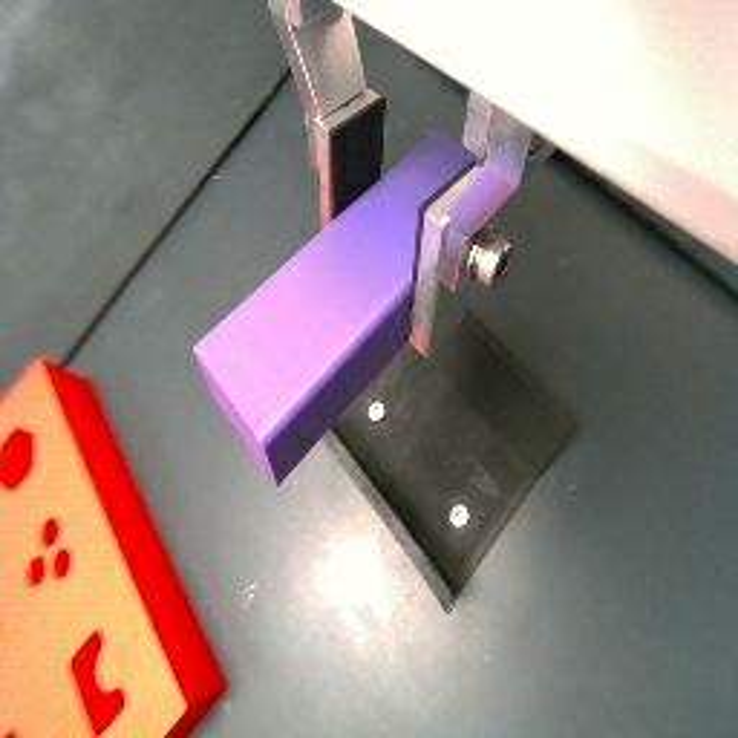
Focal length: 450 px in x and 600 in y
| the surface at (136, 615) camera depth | 27.9 centimeters |
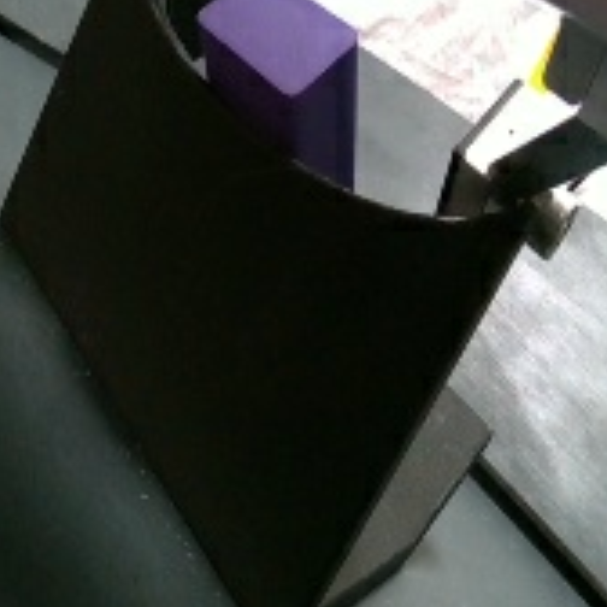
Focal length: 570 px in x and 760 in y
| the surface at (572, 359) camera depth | 34.7 centimeters |
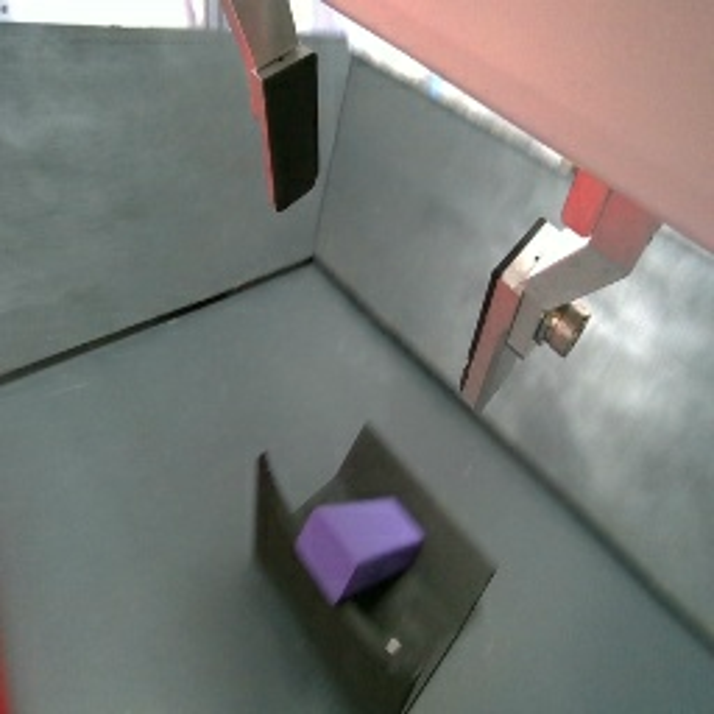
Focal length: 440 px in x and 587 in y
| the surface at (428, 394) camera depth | 42.8 centimeters |
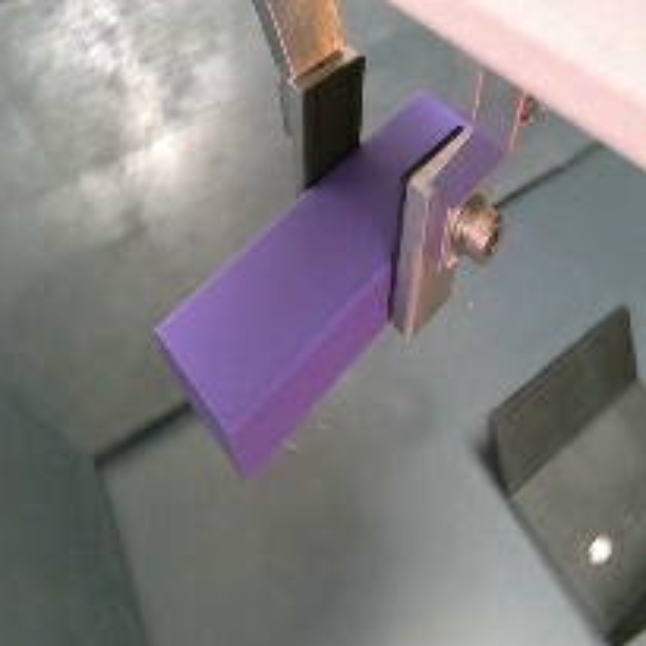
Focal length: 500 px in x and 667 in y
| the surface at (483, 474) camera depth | 29.8 centimeters |
